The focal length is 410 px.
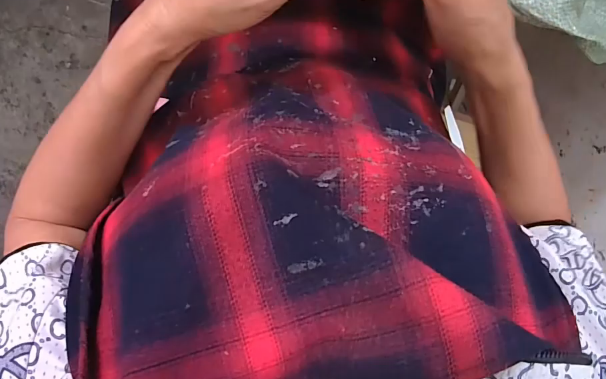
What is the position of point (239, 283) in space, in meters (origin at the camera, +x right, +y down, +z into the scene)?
(-0.026, 0.041, 0.170)

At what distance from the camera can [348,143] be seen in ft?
0.673

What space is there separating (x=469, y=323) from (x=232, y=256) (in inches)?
3.93

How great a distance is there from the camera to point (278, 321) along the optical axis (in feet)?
0.546

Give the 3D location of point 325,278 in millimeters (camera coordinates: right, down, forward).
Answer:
(9, 36, 164)

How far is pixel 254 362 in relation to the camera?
0.159 meters

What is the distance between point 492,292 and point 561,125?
0.718 m

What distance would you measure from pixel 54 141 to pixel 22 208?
0.067 metres

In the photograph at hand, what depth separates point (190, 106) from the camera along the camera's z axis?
0.278 meters

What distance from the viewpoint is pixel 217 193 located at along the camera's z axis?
0.573 feet

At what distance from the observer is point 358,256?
0.523 ft

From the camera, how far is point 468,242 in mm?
189

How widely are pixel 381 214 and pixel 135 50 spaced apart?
0.511ft

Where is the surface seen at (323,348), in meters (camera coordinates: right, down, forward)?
(0.009, 0.063, 0.152)

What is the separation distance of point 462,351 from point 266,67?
0.749ft

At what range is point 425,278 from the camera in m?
0.152

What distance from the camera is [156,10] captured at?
192 millimetres

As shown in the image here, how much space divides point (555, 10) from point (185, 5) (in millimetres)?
294
